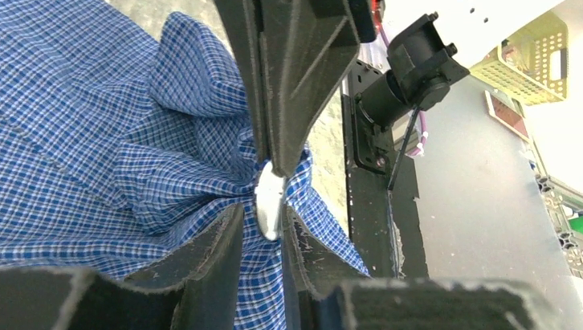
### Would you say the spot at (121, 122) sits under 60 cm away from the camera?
Yes.

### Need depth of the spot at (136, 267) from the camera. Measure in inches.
9 in.

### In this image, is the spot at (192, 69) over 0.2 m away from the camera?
Yes.

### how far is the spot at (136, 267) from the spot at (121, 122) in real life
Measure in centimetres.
14 cm.

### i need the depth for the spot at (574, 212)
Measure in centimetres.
76 cm.

